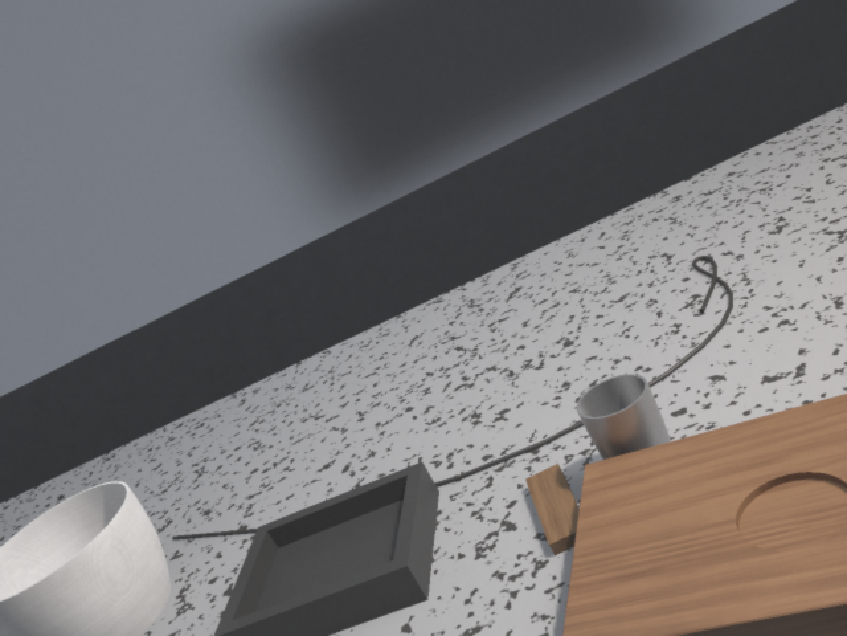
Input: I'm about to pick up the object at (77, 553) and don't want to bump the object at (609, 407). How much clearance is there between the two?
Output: 292 mm
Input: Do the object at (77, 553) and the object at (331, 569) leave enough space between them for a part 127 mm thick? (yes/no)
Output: no
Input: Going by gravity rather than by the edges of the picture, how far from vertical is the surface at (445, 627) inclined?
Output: 90 degrees
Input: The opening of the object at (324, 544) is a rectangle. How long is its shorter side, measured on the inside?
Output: 80 mm
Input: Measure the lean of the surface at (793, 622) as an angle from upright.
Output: 0 degrees
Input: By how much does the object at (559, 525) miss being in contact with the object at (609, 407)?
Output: 23 mm
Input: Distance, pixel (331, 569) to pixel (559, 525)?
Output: 140 mm
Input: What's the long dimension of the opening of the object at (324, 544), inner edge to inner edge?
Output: 98 mm
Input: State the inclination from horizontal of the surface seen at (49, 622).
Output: 85 degrees
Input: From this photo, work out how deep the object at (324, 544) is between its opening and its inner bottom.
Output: 14 mm
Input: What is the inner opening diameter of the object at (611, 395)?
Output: 35 mm
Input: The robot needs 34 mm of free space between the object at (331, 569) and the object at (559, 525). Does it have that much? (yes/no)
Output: yes
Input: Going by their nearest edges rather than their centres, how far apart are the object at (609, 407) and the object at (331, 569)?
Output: 105 mm
